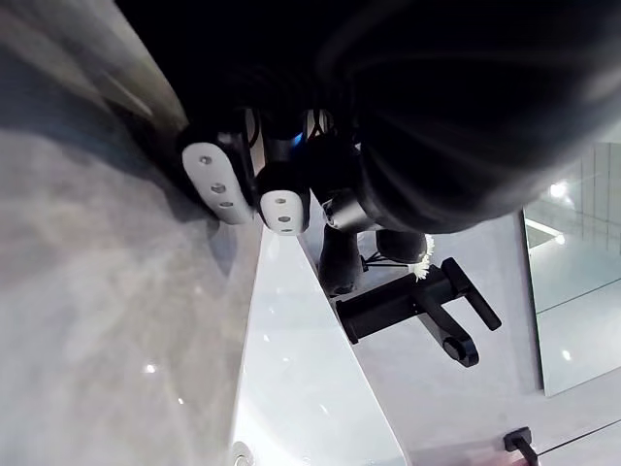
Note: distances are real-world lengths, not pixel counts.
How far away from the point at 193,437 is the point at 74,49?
91 mm

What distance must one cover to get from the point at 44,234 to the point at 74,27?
0.159ft

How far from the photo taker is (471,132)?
0.055 meters

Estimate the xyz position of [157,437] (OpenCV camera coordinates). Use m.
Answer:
(-0.035, 0.042, 0.065)

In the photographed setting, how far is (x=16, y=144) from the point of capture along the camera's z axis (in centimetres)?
4.4

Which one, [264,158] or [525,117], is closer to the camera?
[525,117]

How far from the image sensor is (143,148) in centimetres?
7.3

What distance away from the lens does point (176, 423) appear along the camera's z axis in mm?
71

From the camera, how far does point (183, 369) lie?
0.248 ft

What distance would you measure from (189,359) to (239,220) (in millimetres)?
48

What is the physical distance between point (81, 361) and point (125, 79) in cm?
6.5

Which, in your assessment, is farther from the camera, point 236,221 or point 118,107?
point 236,221

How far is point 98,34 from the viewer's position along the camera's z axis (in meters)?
0.067

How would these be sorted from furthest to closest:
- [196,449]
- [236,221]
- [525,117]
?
[236,221]
[196,449]
[525,117]

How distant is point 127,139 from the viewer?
0.069 meters

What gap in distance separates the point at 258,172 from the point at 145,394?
6.0cm

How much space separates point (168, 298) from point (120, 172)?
1.20 inches

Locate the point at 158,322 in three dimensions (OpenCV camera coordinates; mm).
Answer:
(-36, 17, 67)

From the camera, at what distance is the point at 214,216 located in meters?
0.104

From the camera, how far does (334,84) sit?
63mm

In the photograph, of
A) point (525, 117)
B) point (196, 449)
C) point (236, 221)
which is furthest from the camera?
point (236, 221)

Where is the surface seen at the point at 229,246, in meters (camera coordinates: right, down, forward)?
(-0.032, 0.000, 0.106)
